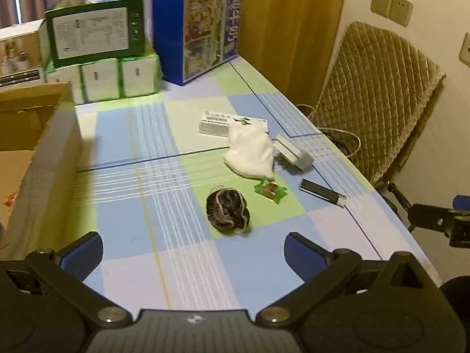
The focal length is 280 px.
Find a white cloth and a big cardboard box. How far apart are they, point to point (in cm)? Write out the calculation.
White cloth: at (250, 156), depth ≈ 44.0 cm
Big cardboard box: at (3, 144), depth ≈ 44.5 cm
Difference in the image plane ≈ 45.8 cm
Depth difference = 44.5 - 44.0 = 0.5 cm
Straight-line distance = √(difference in the image plane² + depth difference²) = √(45.8² + 0.5²) = 45.8 cm
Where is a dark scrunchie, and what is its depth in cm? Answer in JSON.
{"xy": [227, 212], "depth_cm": 34.3}
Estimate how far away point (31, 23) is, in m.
0.504
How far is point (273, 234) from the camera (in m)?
0.363
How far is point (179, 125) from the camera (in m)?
0.543
